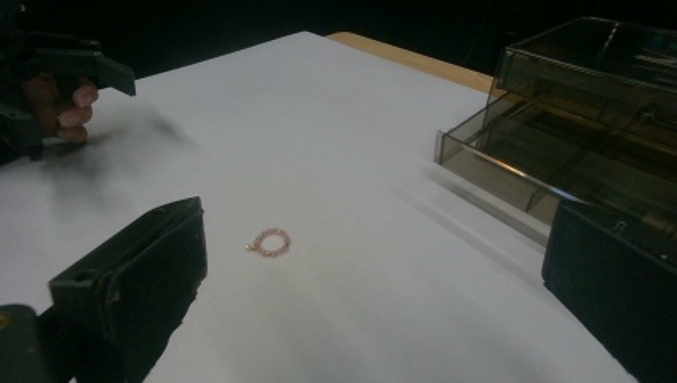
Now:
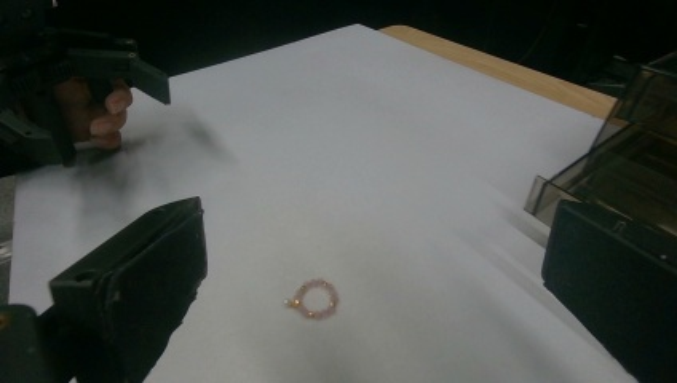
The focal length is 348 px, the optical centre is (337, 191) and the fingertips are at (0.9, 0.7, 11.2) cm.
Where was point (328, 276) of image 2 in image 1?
[281, 225]
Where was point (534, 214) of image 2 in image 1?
[441, 164]
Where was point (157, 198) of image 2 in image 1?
[127, 182]
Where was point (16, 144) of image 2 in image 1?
[2, 127]
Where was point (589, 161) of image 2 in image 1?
[484, 124]
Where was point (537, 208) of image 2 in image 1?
[442, 158]
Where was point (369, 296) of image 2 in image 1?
[315, 236]
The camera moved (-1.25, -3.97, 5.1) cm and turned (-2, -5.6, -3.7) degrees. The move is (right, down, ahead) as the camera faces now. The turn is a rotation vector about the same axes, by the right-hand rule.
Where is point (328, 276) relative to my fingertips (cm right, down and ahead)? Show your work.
Match in image 1: (281, 225)
Lens distortion: small
Corrected for the turn = (281, 225) rotated by (2, 5.6, 3.7) degrees = (314, 210)
Disparity in y = 210 - 276 = -66 px
Pixels from centre = 210 - 191 = 19 px
Depth = (focal length · move down - pixels from centre · move ahead) / disparity = (348 · (-3.97) - 19 · 5.1) / (-66) = (-1381.56 - 96.9) / (-66) = -1478.46 / (-66) = 22.4 cm
Right of the camera = (x - centre x) · depth / focal length = (328 - 337) · 22.4 / 348 = -0.6 cm
Down from the camera = (y - centre y) · depth / focal length = (276 - 191) · 22.4 / 348 = 5.5 cm
Offset = (right, down, depth) - fingertips = (-0.6, 5.5, 22.4) - (0.9, 0.7, 11.2) = (-1.5, 4.8, 11.2) cm
Between the fingers? no
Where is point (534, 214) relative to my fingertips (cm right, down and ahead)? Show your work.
Match in image 1: (441, 164)
Lens distortion: small
Corrected for the turn = (441, 164) rotated by (2, 5.6, 3.7) degrees = (482, 159)
Disparity in y = 159 - 214 = -55 px
Pixels from centre = 159 - 191 = -32 px
Depth = (focal length · move down - pixels from centre · move ahead) / disparity = (348 · (-3.97) - (-32) · 5.1) / (-55) = (-1381.56 - (-163.2)) / (-55) = -1218.36 / (-55) = 22.2 cm
Right of the camera = (x - centre x) · depth / focal length = (534 - 337) · 22.2 / 348 = 12.6 cm
Down from the camera = (y - centre y) · depth / focal length = (214 - 191) · 22.2 / 348 = 1.5 cm
Offset = (right, down, depth) - fingertips = (12.6, 1.5, 22.2) - (0.9, 0.7, 11.2) = (11.7, 0.8, 11.0) cm
Between the fingers? no
